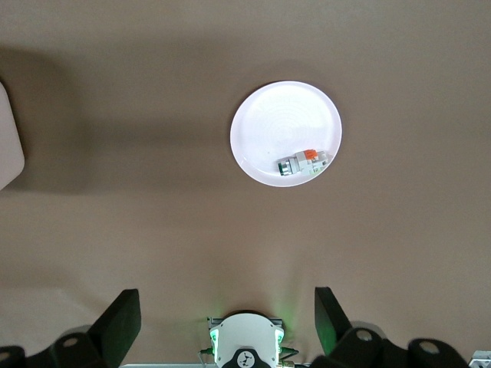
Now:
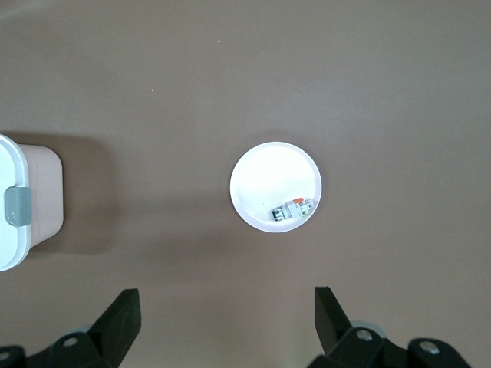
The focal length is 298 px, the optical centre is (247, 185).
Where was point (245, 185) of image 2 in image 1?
[249, 131]
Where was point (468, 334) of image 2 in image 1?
[445, 281]
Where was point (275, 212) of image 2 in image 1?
[281, 166]
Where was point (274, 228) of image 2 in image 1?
[277, 182]
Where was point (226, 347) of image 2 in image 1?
[217, 283]
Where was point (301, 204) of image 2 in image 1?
[314, 160]
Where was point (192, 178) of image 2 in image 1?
[182, 116]
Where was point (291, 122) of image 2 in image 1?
[317, 52]
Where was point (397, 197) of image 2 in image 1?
[423, 156]
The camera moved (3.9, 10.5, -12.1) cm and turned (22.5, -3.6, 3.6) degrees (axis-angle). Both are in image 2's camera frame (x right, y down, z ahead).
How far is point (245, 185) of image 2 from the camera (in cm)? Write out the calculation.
In image 1: (249, 131)
Lens distortion: small
Corrected for the turn = (249, 131) rotated by (-22.5, 3.6, -3.6) degrees = (268, 249)
Disparity in y = 249 - 185 = 64 px
Pixels from centre = 249 - 185 = 64 px
Depth = (focal length * move down - pixels from centre * move ahead) / disparity = (298 * 10.5 - 64 * (-12.1)) / 64 = (3129 - (-774.4)) / 64 = 3903.4 / 64 = 61.0 cm
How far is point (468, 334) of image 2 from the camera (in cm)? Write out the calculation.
In image 1: (445, 281)
Lens distortion: small
Corrected for the turn = (445, 281) rotated by (-22.5, 3.6, -3.6) degrees = (539, 430)
Disparity in y = 430 - 334 = 96 px
Pixels from centre = 430 - 185 = 245 px
Depth = (focal length * move down - pixels from centre * move ahead) / disparity = (298 * 10.5 - 245 * (-12.1)) / 96 = (3129 - (-2964.5)) / 96 = 6093.5 / 96 = 63.5 cm
